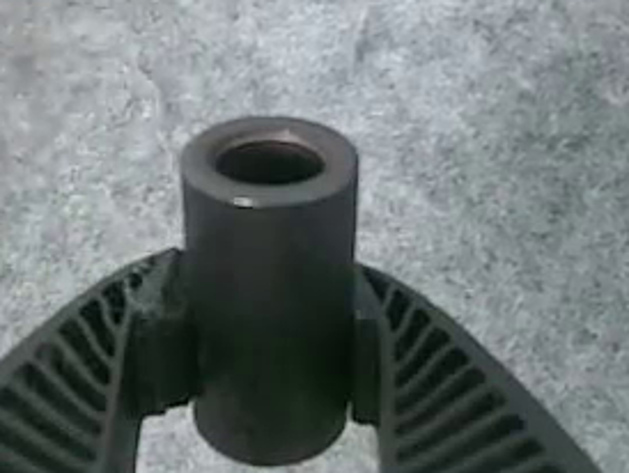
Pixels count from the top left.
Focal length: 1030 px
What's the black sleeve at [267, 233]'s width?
0.8 inches
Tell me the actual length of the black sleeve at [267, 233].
1.7 inches
